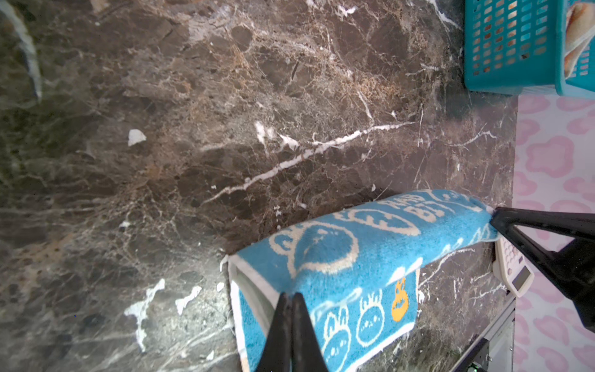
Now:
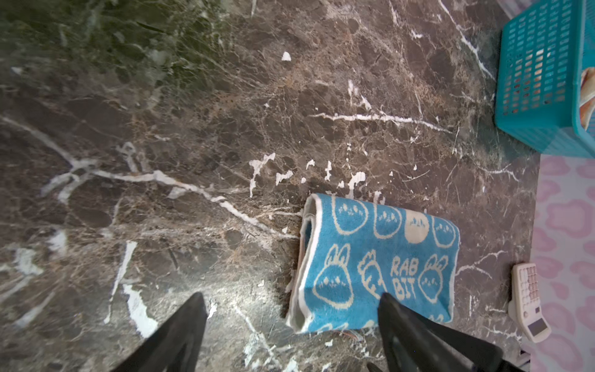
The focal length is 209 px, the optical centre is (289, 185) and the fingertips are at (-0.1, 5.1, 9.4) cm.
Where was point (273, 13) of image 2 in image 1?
[84, 76]
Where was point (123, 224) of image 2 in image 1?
out of view
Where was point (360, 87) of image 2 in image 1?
[276, 124]
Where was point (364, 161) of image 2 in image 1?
[303, 216]
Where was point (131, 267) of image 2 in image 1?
out of view
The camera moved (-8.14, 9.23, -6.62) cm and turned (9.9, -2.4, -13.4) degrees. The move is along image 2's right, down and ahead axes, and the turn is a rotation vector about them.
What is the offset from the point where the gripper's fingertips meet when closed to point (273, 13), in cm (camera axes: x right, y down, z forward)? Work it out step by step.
In image 1: (84, 76)
Lens distortion: small
Without the rotation = (84, 76) rotated by (-9.9, 2.4, 13.4) degrees = (139, 84)
Disparity in x = 139 - 273 = -134 px
Pixels from centre = 139 - 289 = -150 px
Depth = (focal length * move right - pixels from centre * move ahead) / disparity = (209 * (-8.14) - (-150) * (-6.62)) / (-134) = (-1701.26 - 993) / (-134) = -2694.26 / (-134) = 20.1 cm
Right of the camera ~ -1.5 cm
Down from the camera ~ -15.5 cm
Offset = (right, down, depth) - fingertips = (-1.5, -15.5, 20.1) - (-0.1, 5.1, 9.4) = (-1.4, -20.6, 10.7) cm
Would closing now pinch that exact spot? no
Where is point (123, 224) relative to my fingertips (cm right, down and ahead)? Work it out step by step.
In image 1: out of view, so can't triangulate
Depth by eye ~ 15.1 cm
Right of the camera ~ -12.1 cm
Down from the camera ~ 2.6 cm
Offset = (right, down, depth) - fingertips = (-12.1, 2.6, 15.1) - (-0.1, 5.1, 9.4) = (-12.0, -2.5, 5.7) cm
Would closing now pinch that exact spot? no
